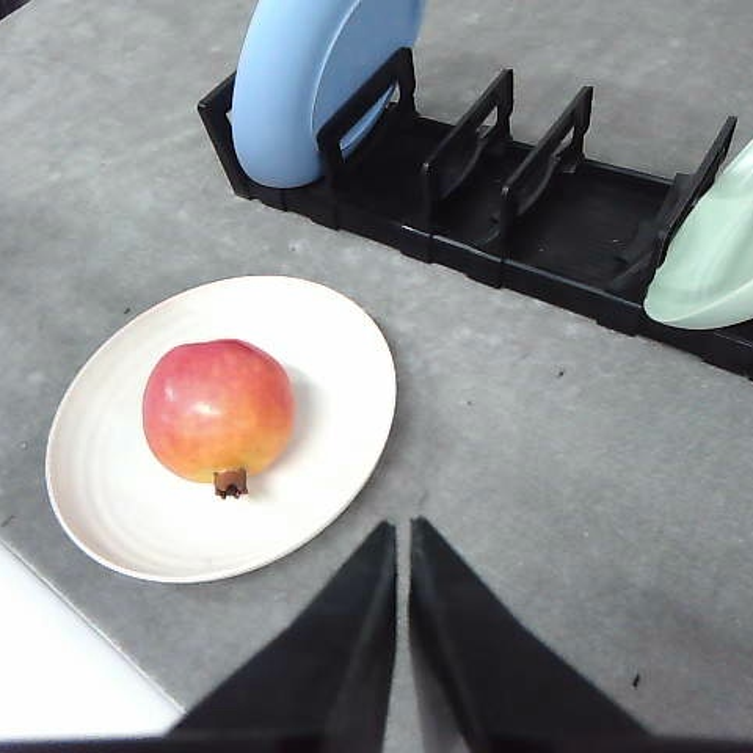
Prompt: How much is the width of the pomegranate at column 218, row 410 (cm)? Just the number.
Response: 7.6

